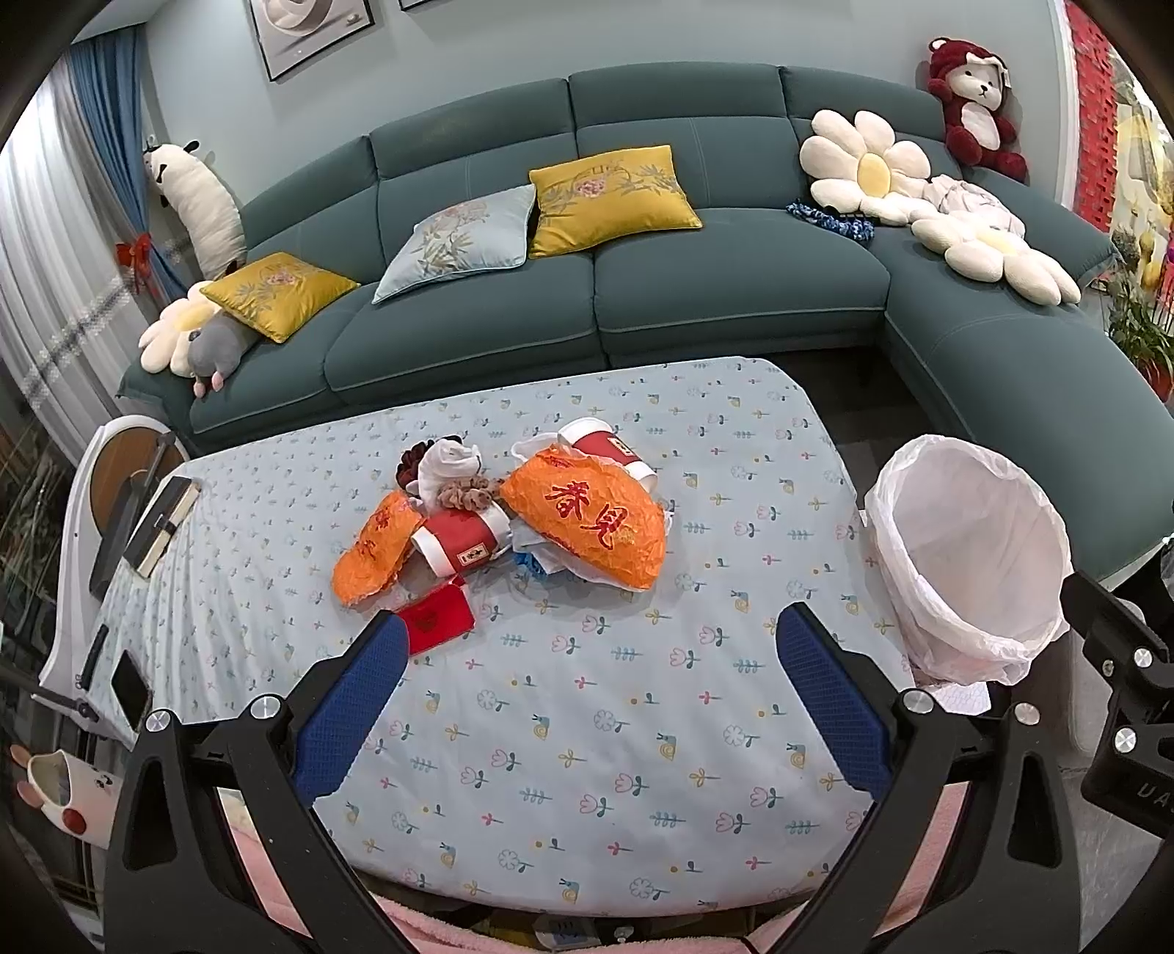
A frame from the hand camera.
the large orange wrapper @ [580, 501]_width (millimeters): 82
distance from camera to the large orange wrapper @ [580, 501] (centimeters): 36.5
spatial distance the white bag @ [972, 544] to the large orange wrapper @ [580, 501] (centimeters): 49.7
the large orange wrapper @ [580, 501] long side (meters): 0.141
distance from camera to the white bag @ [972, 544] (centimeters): 41.2
